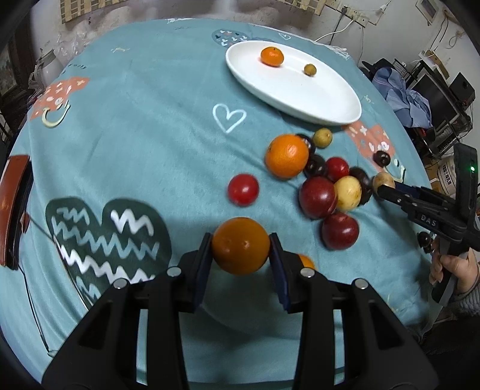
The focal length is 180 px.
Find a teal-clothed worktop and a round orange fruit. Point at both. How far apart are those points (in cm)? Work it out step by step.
Teal-clothed worktop: at (150, 120), depth ≈ 19.1 cm
Round orange fruit: at (241, 245), depth ≈ 9.9 cm
Offset in the image plane ≈ 15.7 cm
Depth offset = 19.1 − 9.9 = 9.2 cm
Distance = √(offset in the image plane² + depth offset²) = √(15.7² + 9.2²) = 18.2 cm
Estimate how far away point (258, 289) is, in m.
0.143
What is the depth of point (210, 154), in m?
0.189
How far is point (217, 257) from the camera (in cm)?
10.4
